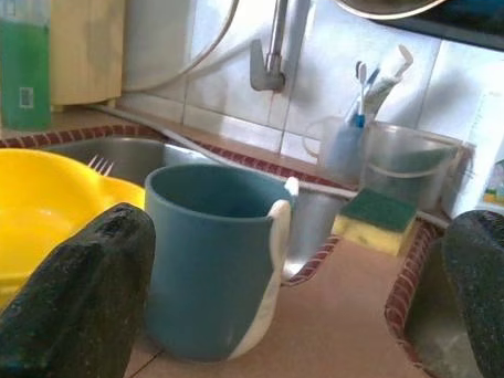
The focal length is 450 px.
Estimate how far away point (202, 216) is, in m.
0.20
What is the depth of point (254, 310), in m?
0.23
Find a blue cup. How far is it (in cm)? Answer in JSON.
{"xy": [210, 259], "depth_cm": 20.9}
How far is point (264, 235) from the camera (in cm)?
21.0
